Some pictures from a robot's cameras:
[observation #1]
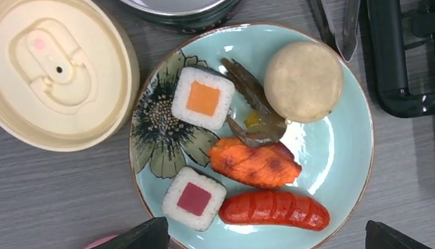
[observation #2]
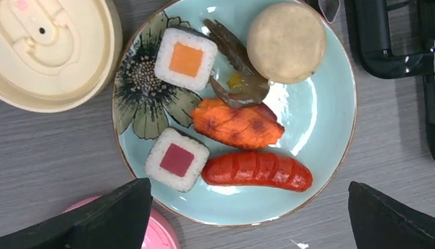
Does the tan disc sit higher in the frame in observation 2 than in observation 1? Yes.
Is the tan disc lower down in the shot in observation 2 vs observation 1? No.
